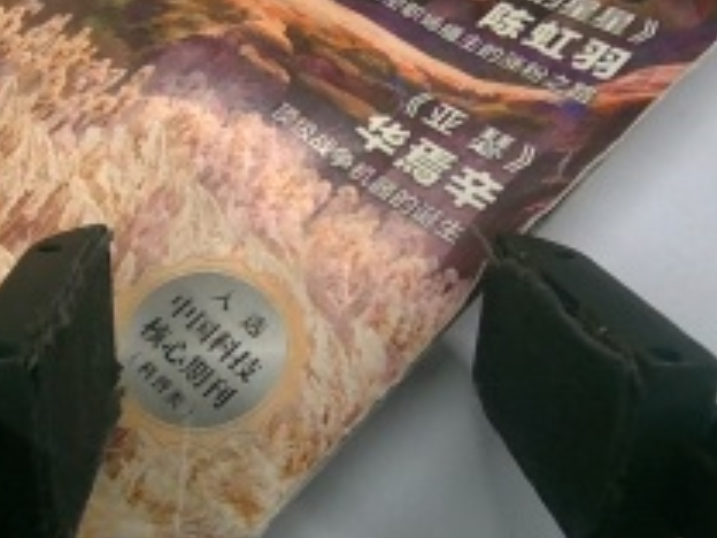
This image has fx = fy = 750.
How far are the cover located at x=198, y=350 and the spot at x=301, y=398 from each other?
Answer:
That's roughly 1.6 cm.
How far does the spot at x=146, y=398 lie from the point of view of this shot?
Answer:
10.0 cm, roughly.
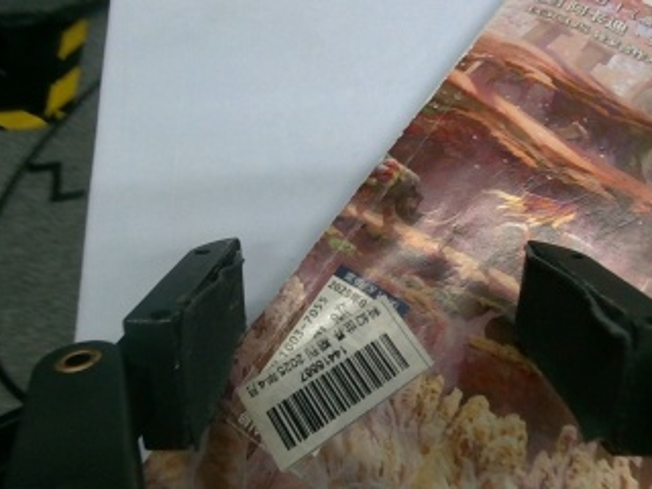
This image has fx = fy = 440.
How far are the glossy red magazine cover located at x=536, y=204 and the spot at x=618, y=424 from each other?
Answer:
That's roughly 7.0 cm.
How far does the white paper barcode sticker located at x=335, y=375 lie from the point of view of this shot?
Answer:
10.2 cm, roughly.
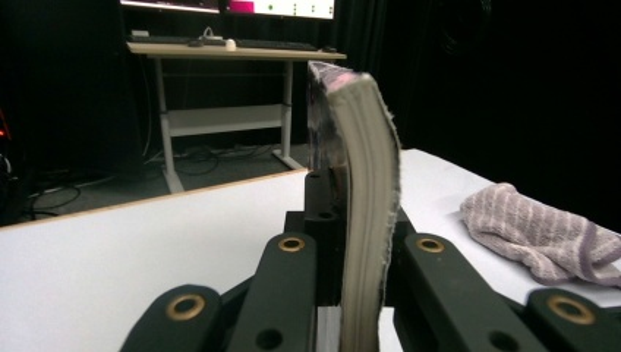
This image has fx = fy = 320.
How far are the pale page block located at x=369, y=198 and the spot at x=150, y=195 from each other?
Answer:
That's roughly 171.2 cm.
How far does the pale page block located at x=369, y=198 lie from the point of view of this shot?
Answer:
6.1 cm, roughly.
